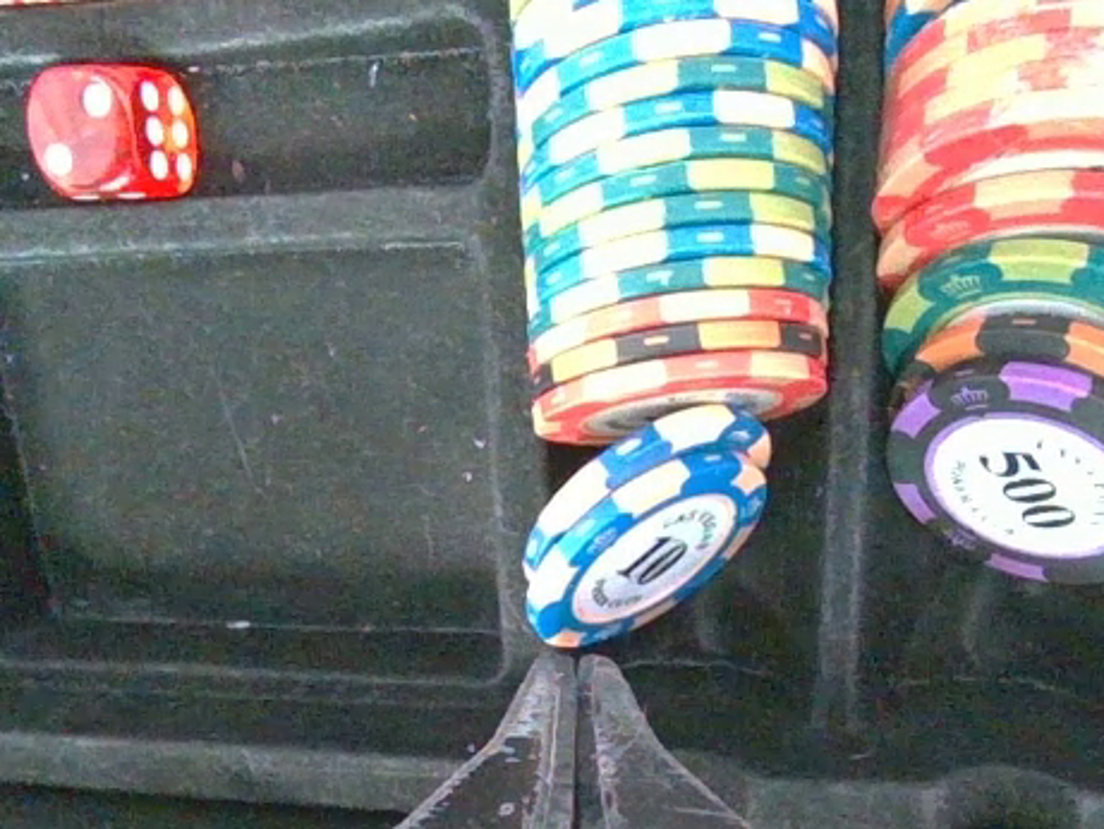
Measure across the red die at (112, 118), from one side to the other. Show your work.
Physical span ~ 1.8 cm
Edge pixels: (112, 65), (112, 200)
Apparent span = 200 - 65 = 135 px
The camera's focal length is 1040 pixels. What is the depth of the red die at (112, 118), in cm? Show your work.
Distance = focal length * physical span / apparent span = 1040 * 1.8 / 135 = 13.9 cm
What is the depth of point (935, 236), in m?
0.121
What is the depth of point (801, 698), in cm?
15.4
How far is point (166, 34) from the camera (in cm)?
14.5
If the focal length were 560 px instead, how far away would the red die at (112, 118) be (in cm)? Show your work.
Distance = focal length * physical span / apparent span = 560 * 1.8 / 135 = 7.5 cm
